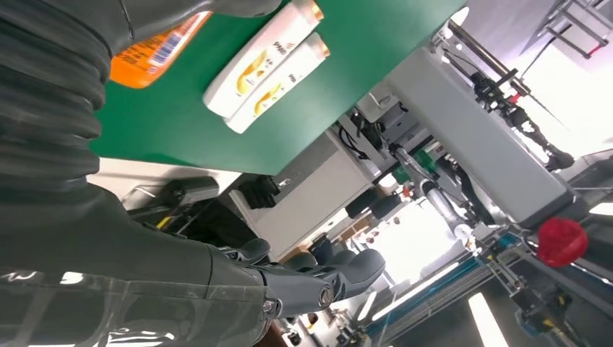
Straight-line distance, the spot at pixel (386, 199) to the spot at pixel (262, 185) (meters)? around 1.132 meters
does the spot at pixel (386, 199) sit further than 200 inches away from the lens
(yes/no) no
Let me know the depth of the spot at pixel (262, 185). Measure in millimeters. around 2913 millimeters
